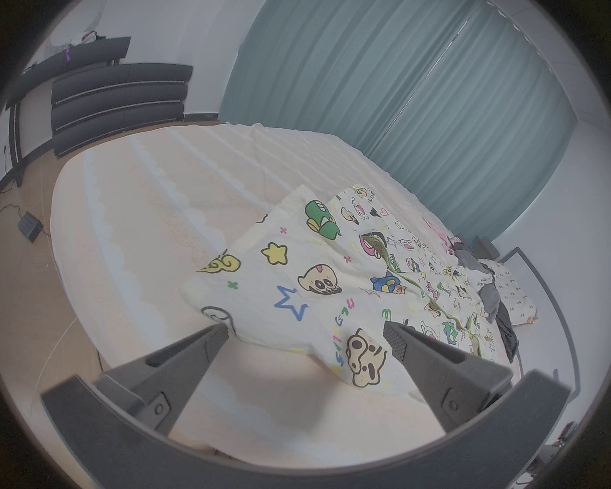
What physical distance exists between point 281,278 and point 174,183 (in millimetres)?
160

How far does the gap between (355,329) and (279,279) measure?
8.0 centimetres

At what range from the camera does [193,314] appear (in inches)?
3.53

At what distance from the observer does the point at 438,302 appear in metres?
0.240

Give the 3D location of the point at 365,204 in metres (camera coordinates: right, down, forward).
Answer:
(0.147, -0.095, 0.376)

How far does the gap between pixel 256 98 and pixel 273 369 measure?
80.72 inches

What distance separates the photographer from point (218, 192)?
17.5 centimetres

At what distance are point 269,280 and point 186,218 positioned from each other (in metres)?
0.097

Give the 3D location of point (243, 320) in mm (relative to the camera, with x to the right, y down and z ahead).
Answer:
(-40, 50, 100)

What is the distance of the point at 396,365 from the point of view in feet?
0.414

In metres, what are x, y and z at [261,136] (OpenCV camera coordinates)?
(-0.113, -0.281, 0.379)

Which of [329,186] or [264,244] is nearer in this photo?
[264,244]

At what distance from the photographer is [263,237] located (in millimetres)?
155

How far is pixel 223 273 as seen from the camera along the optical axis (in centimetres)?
11.4

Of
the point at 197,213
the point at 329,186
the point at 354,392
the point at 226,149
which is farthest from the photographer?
the point at 329,186

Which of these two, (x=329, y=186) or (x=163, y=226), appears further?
(x=329, y=186)

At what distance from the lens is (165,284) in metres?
0.091

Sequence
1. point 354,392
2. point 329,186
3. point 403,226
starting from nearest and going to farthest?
point 354,392
point 329,186
point 403,226

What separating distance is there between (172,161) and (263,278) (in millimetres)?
205

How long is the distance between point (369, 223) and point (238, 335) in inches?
11.67

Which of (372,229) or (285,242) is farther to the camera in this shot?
(372,229)

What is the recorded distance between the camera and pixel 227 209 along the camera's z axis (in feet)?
0.538

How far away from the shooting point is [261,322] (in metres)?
0.105
